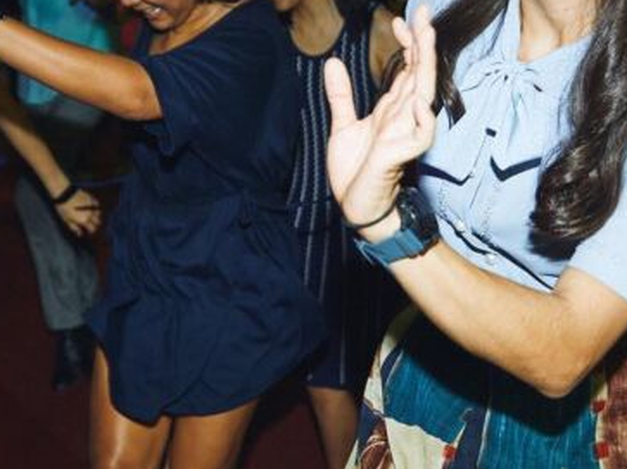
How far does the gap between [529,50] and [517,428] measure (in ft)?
1.69

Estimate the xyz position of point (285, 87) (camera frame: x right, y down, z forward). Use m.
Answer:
(-0.06, -0.31, 2.27)

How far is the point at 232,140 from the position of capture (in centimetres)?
215

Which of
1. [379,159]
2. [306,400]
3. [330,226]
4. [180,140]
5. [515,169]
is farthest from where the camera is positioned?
[306,400]

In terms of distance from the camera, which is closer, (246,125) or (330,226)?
(246,125)

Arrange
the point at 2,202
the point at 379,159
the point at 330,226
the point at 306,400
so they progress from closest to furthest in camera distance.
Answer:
the point at 379,159 < the point at 330,226 < the point at 306,400 < the point at 2,202

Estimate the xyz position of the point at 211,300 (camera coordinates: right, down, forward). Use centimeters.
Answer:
(-21, 13, 218)

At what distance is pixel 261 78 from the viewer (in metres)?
2.19

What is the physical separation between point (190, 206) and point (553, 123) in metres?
0.98

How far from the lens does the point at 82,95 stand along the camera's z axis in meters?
1.99

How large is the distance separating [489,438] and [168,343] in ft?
2.85

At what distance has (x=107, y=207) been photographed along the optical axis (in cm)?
663

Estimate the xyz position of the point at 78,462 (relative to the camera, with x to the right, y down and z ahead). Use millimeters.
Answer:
(-764, 742, 3514)

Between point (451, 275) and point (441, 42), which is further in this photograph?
point (441, 42)

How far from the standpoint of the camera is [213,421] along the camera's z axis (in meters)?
2.20

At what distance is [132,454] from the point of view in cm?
219

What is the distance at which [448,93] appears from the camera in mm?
1512

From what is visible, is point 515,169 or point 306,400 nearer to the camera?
point 515,169

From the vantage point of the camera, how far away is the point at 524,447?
1.46 metres

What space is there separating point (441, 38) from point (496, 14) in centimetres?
9

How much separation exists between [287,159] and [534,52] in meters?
0.92

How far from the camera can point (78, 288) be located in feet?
13.3

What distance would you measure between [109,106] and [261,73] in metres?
0.34
